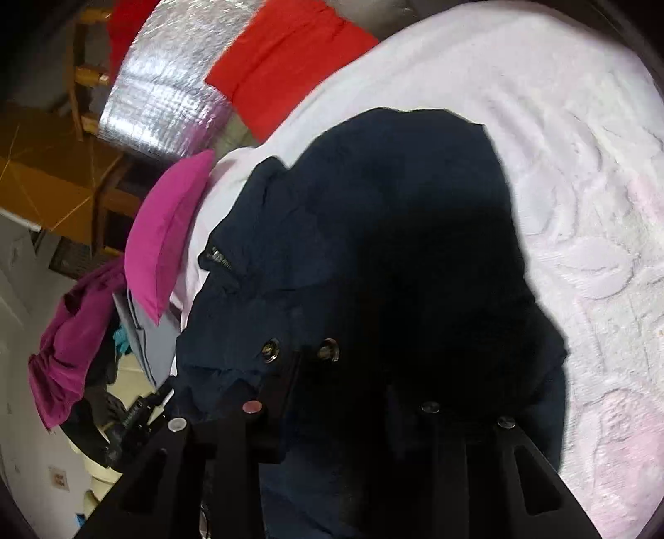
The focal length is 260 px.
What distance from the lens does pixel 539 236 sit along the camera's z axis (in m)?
0.11

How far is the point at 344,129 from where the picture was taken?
0.548ft

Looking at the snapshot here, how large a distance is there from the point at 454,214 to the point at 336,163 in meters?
0.10

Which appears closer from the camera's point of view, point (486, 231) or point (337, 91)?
point (486, 231)

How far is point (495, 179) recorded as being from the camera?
103 mm

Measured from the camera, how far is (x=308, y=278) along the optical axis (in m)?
0.18

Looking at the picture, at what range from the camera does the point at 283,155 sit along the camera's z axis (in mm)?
375

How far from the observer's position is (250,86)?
0.47 meters

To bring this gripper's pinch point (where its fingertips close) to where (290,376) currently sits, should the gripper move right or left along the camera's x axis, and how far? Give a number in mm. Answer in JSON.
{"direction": "left", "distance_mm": 19}

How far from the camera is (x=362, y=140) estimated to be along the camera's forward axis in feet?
0.51

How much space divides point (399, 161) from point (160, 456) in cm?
17.6

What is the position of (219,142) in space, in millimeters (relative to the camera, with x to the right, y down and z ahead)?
(-438, -556, 758)

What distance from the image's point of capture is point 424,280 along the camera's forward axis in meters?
0.12

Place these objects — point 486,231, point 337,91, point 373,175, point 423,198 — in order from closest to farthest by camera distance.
point 486,231
point 423,198
point 373,175
point 337,91

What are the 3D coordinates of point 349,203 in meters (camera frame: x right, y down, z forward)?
(0.008, -0.059, 0.165)

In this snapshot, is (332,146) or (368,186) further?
(332,146)

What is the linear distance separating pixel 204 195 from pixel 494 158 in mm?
559

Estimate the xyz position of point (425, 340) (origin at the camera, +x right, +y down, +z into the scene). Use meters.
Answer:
(0.042, 0.023, 0.114)

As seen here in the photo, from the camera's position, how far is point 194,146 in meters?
0.74

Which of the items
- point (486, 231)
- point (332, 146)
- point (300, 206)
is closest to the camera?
point (486, 231)

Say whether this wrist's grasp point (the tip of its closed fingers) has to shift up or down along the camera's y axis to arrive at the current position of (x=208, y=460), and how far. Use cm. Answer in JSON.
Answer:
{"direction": "down", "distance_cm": 1.8}

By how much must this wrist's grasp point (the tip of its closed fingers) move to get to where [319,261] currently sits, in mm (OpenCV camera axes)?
(-13, -57, 43)

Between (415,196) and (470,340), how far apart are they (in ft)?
0.26

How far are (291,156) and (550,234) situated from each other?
0.36 metres

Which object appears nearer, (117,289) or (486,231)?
(486,231)

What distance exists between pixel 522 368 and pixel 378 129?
0.535 ft

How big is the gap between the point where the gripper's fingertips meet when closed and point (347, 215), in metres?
0.09
